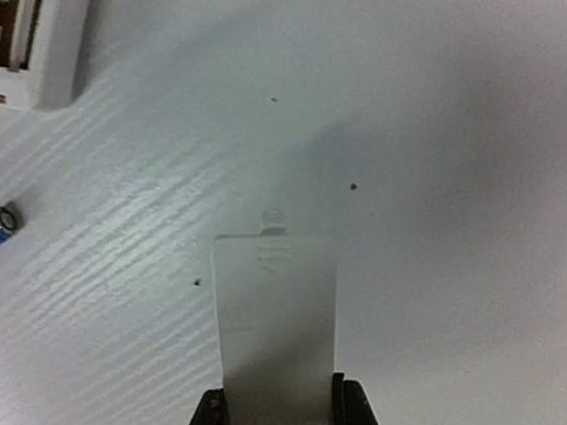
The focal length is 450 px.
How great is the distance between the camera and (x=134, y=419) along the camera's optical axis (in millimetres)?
149

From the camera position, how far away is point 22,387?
5.76 inches

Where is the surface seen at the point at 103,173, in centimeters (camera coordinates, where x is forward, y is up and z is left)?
(13.0, 1.1, 5.5)

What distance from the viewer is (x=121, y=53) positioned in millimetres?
122

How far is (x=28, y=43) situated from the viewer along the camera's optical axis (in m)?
0.111

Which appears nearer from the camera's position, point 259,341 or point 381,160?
point 259,341

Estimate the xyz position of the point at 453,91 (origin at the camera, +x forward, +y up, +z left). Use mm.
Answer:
(128, 37, -52)

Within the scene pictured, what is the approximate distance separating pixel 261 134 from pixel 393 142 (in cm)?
3.9

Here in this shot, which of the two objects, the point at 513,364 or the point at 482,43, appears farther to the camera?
the point at 513,364

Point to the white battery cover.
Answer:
[277,343]

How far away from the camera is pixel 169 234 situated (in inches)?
5.30

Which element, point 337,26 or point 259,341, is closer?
point 259,341

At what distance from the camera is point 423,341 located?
14.5cm

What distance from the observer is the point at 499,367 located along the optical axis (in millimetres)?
150

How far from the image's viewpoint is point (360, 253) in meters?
0.138

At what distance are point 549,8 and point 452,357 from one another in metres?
0.125

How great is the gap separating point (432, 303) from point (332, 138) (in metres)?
0.064

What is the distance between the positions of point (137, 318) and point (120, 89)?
2.87 inches
